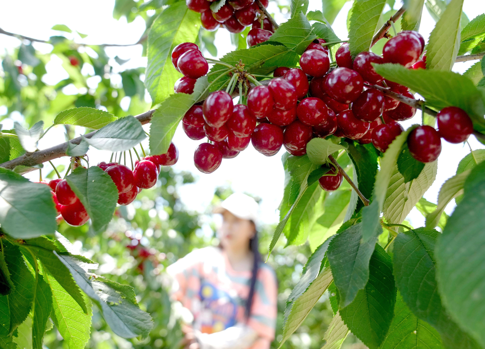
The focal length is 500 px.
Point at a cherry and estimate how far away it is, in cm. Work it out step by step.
Pixel: (344, 85)
Edge pixels: (324, 84), (363, 86)
Apparent size = √((363 − 324)² + (86 − 84)²) = 39 px
True size ≈ 2.7 cm
Distance = focal length × true size ÷ apparent size = 500 × 2.7 ÷ 39 = 34.6 cm
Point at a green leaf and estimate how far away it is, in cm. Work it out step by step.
Pixel: (350, 262)
Edge pixels: (343, 307), (356, 224)
Apparent size = √((356 − 343)² + (307 − 224)²) = 84 px
True size ≈ 5.5 cm
Distance = focal length × true size ÷ apparent size = 500 × 5.5 ÷ 84 = 32.7 cm
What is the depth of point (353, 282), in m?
0.315
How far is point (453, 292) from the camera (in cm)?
25.1
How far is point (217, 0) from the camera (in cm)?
46.9
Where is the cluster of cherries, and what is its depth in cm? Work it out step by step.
Pixel: (121, 181)
Edge pixels: (55, 208), (178, 156)
Apparent size = √((178 − 55)² + (208 − 156)²) = 134 px
True size ≈ 10.5 cm
Distance = focal length × true size ÷ apparent size = 500 × 10.5 ÷ 134 = 39.2 cm
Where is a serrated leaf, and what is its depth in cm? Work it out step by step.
Pixel: (95, 194)
Edge pixels: (82, 167), (107, 225)
Apparent size = √((107 − 82)² + (225 − 167)²) = 63 px
True size ≈ 4.3 cm
Distance = focal length × true size ÷ apparent size = 500 × 4.3 ÷ 63 = 34.1 cm
